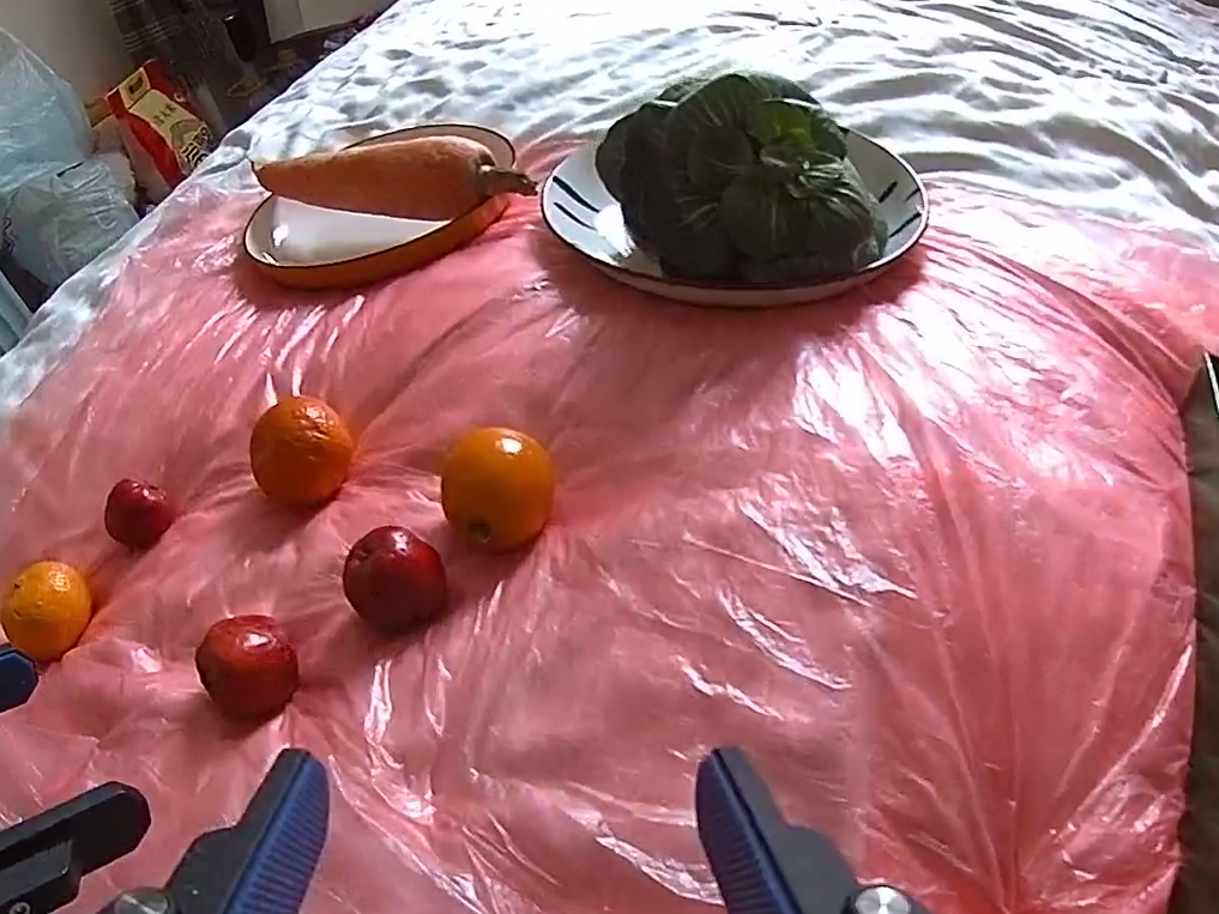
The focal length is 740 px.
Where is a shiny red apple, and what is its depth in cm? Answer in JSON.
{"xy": [390, 579], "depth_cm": 23.3}
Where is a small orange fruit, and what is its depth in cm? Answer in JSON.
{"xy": [496, 476], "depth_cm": 24.1}
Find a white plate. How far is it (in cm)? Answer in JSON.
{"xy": [577, 205], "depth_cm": 35.4}
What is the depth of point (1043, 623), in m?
0.173
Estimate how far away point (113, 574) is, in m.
0.298
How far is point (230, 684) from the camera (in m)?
0.226
